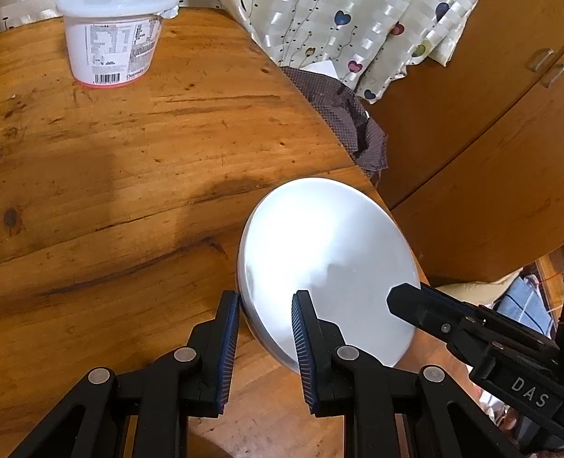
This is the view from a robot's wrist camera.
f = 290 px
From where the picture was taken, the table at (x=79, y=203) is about 15.8 centimetres away.
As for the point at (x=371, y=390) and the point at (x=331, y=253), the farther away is the point at (x=331, y=253).
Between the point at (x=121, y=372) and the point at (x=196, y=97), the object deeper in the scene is the point at (x=196, y=97).
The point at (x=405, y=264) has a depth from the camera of 16.8 centimetres.
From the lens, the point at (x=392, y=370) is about 7.6 centimetres away.
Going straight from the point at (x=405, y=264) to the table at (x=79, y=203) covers 21.9 centimetres.
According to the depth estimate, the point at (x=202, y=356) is 8.0 centimetres from the camera.
